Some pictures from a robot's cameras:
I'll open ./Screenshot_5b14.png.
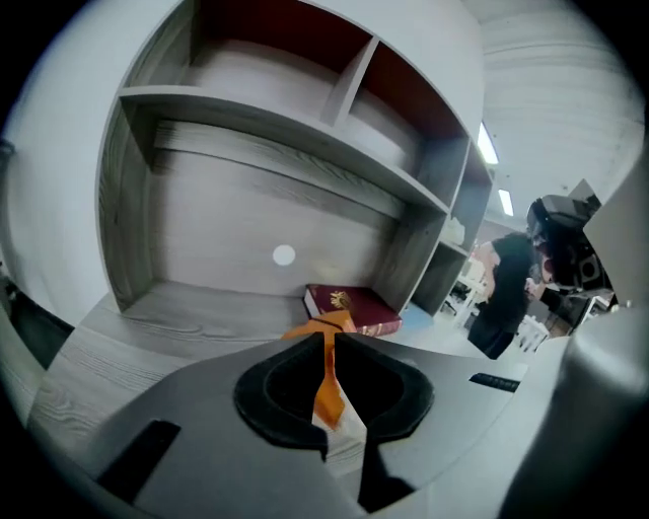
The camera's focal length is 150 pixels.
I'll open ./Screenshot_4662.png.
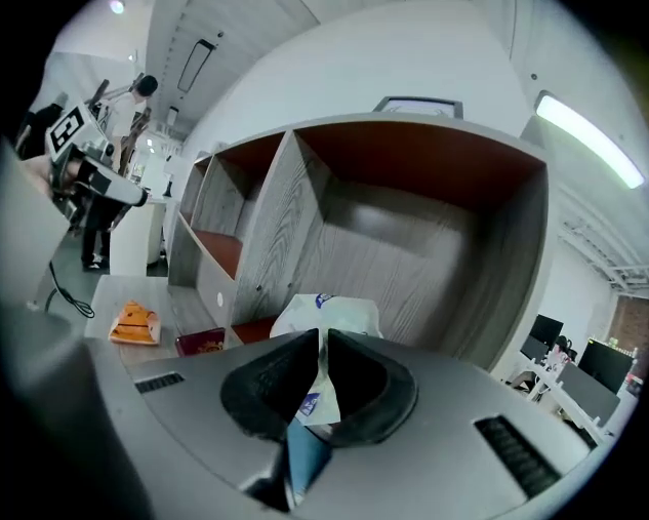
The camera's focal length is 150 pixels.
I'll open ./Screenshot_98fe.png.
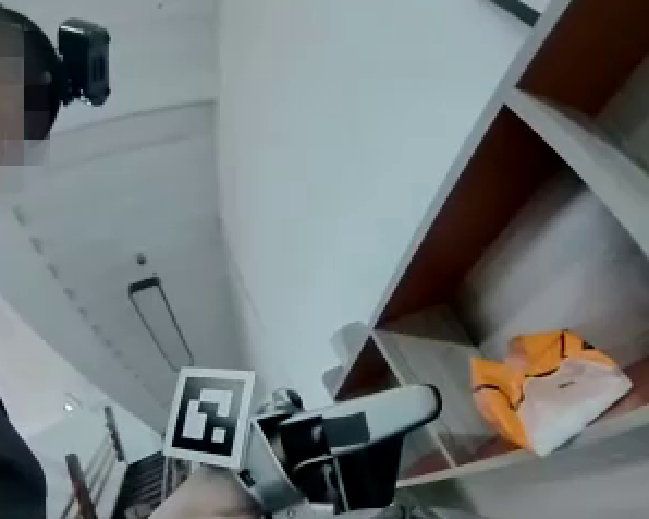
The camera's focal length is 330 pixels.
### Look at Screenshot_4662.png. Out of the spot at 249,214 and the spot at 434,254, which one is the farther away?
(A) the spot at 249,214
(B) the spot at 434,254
A

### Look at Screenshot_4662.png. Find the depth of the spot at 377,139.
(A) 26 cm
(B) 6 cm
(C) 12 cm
C

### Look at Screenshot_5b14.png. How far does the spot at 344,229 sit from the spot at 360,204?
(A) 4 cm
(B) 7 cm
B

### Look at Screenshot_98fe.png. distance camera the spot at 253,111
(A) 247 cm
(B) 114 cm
B

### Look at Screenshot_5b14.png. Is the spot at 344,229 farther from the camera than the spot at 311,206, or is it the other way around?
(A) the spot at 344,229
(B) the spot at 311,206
A

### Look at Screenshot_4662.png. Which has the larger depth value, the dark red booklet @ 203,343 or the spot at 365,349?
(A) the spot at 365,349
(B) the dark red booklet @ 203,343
B

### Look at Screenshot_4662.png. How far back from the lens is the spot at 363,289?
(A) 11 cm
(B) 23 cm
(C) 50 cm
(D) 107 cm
B

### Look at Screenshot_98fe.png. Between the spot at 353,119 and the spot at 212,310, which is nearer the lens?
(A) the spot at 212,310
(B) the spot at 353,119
B

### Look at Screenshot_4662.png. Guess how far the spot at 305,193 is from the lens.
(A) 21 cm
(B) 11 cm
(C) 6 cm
A

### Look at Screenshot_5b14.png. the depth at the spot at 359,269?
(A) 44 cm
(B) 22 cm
A

